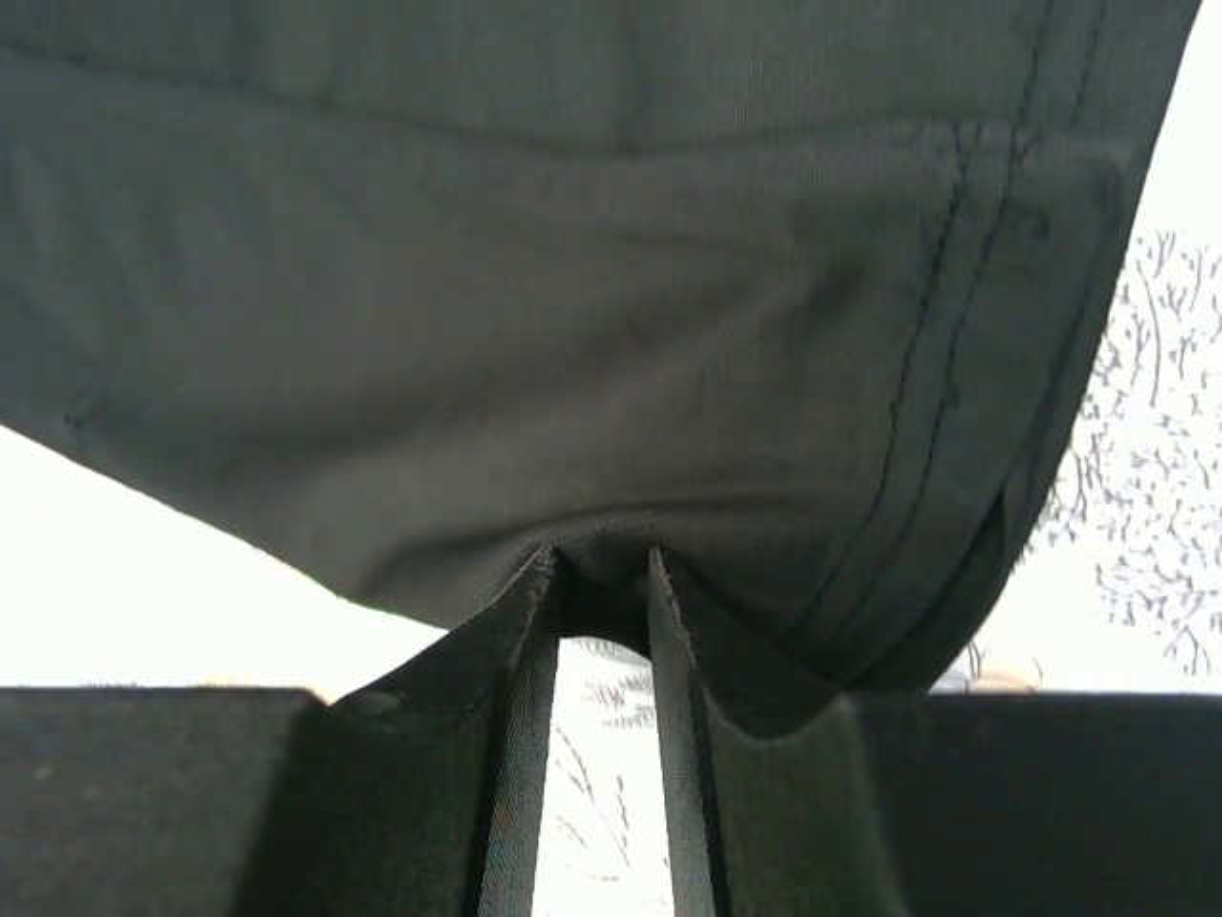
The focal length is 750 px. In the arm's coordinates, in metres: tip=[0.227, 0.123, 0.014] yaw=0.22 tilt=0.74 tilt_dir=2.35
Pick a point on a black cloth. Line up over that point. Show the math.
Black cloth: pixel (422, 291)
Going straight down, the gripper lands at: (604, 563)
Error right in the image ≈ -0.044 m
Error up in the image ≈ 0.053 m
Image right, in the arm's axes = (cos(yaw), sin(yaw)) = (cos(0.22), sin(0.22)) = (0.976, 0.218)
Image up, in the arm's axes = (-sin(yaw), cos(yaw)) = (-0.218, 0.976)
Move = error right × image right + error up × image up = -0.044 × (0.976, 0.218) + 0.053 × (-0.218, 0.976) = (-0.054, 0.042) m
New position = tip + move = (0.227, 0.123) + (-0.054, 0.042) = (0.173, 0.165) m
Length of the move = √((-0.054)² + 0.042²) = 0.068 m
Lined up to begin with (within 0.02 m)? 0.068 ≥ 0.02, so no
